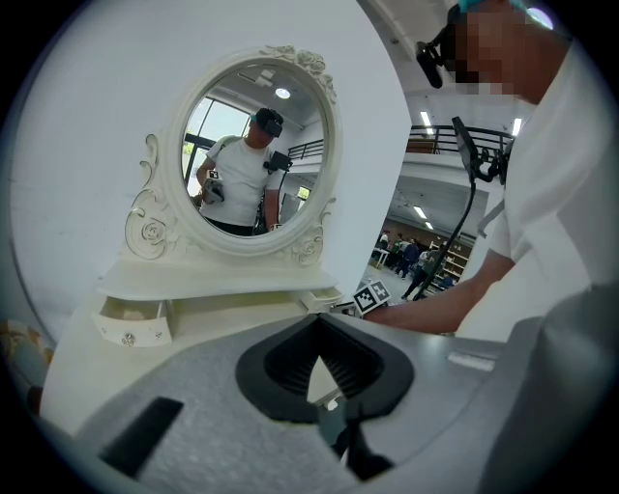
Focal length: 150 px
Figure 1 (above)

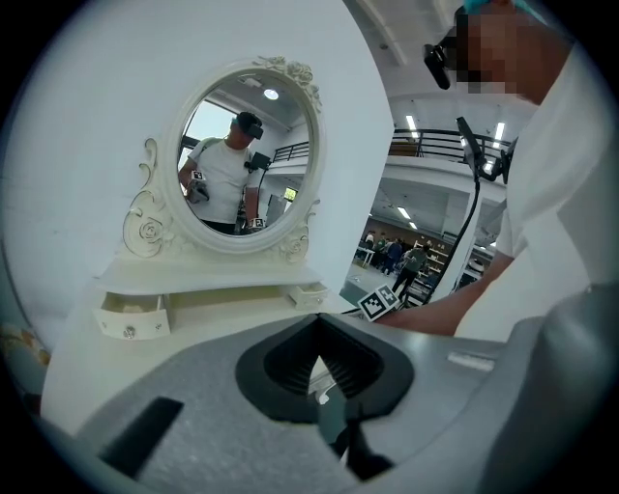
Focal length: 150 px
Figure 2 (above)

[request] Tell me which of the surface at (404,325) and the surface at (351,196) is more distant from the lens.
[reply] surface at (351,196)
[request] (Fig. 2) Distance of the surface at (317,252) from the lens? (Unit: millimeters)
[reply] 841
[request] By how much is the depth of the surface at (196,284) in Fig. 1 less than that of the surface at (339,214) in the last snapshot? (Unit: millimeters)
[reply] 555
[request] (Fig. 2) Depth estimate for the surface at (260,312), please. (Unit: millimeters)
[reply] 443
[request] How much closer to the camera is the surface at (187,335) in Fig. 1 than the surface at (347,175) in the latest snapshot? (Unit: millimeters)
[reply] 541
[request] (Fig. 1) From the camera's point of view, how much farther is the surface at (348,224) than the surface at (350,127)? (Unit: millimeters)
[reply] 242
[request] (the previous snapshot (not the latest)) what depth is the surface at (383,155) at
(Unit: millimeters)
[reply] 781
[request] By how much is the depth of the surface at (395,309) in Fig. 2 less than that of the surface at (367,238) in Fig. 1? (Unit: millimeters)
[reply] 651
